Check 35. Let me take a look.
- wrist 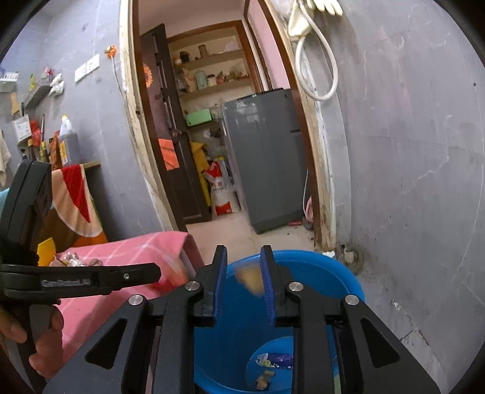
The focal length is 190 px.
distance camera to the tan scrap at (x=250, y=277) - 0.128 metres
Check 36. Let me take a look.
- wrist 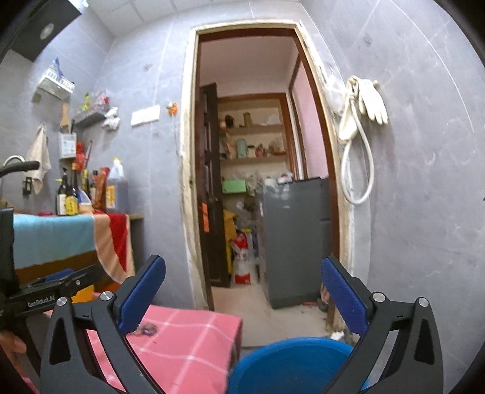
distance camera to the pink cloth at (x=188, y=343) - 0.255 metres
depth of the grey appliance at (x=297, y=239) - 1.115 metres
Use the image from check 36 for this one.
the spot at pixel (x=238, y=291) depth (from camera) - 1.468 metres
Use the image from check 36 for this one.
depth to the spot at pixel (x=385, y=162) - 0.560 metres
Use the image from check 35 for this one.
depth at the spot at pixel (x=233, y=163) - 1.225 metres
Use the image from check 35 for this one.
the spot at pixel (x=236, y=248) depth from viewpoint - 1.138 metres
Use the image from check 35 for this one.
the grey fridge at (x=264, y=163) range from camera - 1.065 metres
